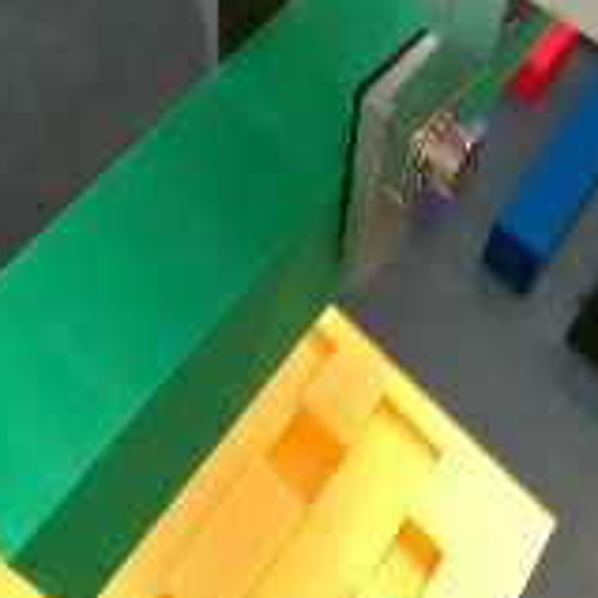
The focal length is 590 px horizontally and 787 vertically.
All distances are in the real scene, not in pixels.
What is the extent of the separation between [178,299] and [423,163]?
0.052 m

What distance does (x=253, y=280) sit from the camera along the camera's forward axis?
122 millimetres

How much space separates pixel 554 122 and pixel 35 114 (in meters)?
0.409

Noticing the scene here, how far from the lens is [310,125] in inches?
5.49

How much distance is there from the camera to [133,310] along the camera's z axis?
11.6cm

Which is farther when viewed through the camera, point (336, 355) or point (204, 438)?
point (336, 355)

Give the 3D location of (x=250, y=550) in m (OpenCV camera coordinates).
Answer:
(-0.025, 0.094, 0.293)

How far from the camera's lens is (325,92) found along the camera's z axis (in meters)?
0.145

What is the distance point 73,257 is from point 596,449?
14.10 inches

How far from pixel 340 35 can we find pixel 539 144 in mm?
389

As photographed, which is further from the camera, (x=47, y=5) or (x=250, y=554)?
(x=47, y=5)

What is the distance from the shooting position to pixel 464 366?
40.2 cm

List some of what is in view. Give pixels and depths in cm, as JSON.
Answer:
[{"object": "yellow board", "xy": [306, 584], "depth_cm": 29.6}, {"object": "blue bar", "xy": [569, 171], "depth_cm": 43.0}]

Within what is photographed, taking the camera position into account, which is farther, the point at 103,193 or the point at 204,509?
the point at 204,509

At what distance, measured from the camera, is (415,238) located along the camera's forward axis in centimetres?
44.7

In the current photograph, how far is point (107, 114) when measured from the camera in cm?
41.6

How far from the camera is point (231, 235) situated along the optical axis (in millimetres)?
125

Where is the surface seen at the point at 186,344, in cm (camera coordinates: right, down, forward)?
(-2.2, 0.7, 11.4)
